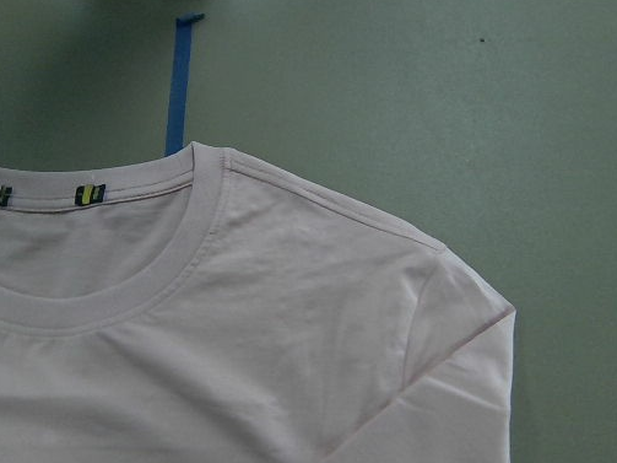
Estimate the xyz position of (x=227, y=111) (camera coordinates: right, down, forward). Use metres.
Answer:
(-0.048, -0.072, 0.340)

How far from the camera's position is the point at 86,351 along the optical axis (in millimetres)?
293

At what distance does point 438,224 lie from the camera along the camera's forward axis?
12.40 inches

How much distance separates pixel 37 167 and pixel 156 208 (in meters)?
0.076

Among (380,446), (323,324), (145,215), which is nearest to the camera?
(380,446)

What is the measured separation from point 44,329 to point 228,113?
6.21 inches

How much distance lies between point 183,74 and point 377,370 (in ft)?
0.689

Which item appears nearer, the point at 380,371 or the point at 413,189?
the point at 380,371

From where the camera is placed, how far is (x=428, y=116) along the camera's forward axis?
0.337m

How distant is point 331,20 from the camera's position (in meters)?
0.361

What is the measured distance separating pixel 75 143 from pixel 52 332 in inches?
4.38

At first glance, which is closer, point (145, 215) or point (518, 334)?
point (518, 334)

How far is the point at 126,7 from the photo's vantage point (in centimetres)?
36.7

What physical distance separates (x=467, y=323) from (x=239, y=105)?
0.596 feet

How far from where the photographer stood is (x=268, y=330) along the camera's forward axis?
29.5 cm

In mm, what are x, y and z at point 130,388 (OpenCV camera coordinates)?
(-90, 80, 287)

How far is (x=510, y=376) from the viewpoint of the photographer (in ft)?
0.935

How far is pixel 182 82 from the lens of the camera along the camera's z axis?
0.347 meters

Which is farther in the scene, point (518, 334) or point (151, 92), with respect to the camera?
point (151, 92)

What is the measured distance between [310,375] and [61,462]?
12.8 centimetres

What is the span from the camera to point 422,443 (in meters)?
0.276

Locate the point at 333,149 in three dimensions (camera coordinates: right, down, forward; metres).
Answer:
(0.014, -0.048, 0.331)

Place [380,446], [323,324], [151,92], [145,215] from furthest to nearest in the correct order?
[151,92]
[145,215]
[323,324]
[380,446]
